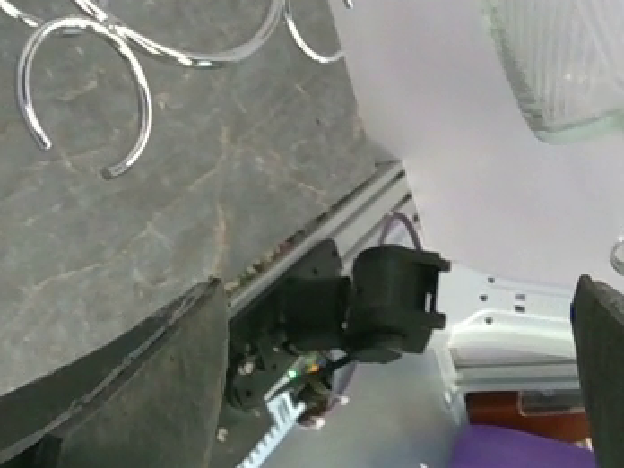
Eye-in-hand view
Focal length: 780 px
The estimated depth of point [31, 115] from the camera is 18.9 inches.
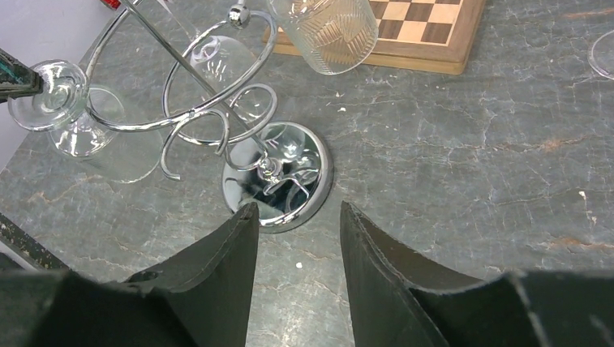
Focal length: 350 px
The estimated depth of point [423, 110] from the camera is 16.4 inches.
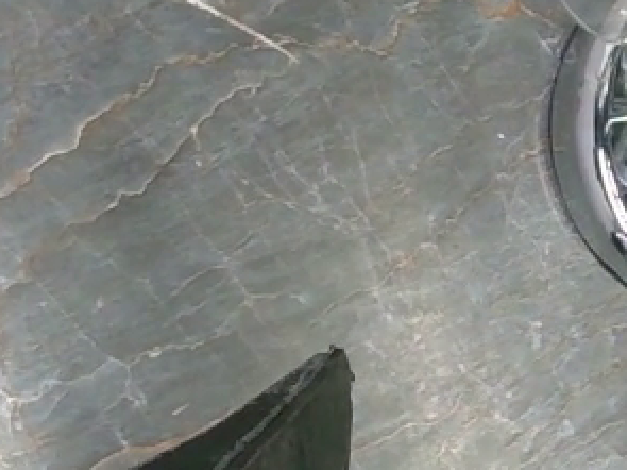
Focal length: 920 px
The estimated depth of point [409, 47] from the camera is 12.5 inches.
